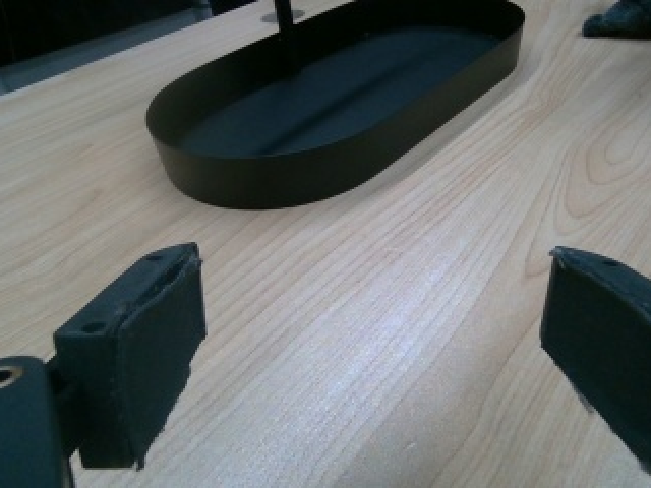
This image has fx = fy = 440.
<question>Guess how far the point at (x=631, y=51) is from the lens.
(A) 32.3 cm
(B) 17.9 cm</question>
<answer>A</answer>
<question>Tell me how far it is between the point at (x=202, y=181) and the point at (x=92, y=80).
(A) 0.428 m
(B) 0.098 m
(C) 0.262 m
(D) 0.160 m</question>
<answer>C</answer>
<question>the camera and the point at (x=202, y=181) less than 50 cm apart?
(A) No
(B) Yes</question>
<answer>B</answer>
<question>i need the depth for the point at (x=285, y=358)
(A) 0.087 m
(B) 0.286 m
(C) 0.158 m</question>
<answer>C</answer>
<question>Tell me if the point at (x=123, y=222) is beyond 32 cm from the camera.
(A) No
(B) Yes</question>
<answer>A</answer>
